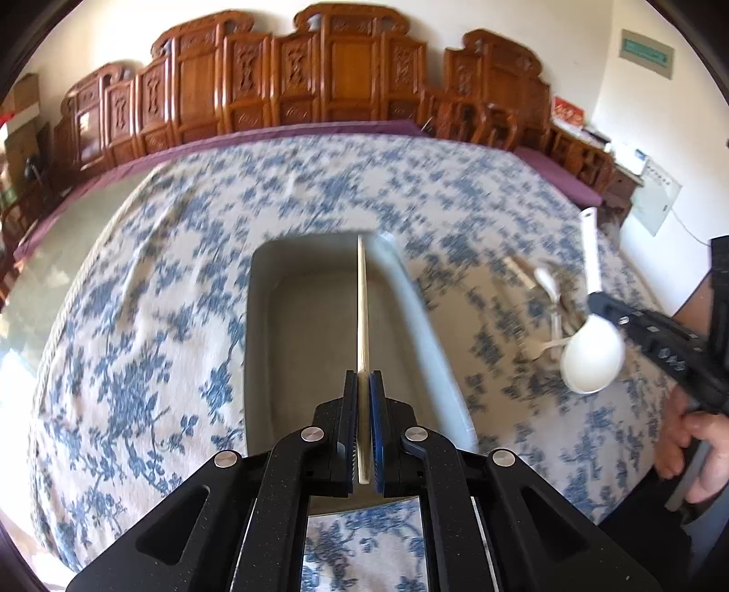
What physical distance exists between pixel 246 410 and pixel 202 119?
136.9 cm

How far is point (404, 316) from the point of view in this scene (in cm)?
24.1

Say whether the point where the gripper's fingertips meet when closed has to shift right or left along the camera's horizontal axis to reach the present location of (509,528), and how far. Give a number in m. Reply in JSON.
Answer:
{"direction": "right", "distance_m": 0.032}

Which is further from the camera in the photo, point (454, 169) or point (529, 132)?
point (529, 132)

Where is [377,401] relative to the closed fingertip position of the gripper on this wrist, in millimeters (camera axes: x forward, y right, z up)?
(-29, 5, 0)

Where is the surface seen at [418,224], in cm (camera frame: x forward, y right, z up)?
(35.1, 7.2, 11.1)

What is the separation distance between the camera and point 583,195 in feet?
2.725

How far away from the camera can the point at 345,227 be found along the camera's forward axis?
0.335m

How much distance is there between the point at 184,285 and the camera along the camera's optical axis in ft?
0.852

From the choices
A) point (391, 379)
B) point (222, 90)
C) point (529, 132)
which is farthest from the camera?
point (529, 132)

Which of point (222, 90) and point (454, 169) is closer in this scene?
point (454, 169)

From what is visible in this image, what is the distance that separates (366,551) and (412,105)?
57.56 inches

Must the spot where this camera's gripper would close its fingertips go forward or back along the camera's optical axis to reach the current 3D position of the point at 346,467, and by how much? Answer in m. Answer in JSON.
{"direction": "back", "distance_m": 0.059}

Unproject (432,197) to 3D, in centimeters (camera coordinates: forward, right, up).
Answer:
(40.4, 10.6, 17.5)

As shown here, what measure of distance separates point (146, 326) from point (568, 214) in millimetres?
732

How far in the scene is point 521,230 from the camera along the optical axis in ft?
1.236

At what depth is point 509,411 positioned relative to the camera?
7.87 inches

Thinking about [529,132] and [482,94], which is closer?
[482,94]

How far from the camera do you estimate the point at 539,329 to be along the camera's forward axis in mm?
256

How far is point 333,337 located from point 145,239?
0.319 metres

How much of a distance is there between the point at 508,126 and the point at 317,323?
3.067 feet

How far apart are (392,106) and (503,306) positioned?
121.3cm

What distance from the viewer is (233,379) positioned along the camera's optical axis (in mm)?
202

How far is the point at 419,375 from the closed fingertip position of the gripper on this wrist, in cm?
9.4

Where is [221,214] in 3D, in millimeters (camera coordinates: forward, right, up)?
(345, -203, 136)

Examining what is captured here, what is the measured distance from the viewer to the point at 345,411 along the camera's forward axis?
95 millimetres

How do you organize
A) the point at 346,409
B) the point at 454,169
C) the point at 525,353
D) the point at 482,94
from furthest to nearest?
the point at 482,94 > the point at 454,169 > the point at 525,353 > the point at 346,409
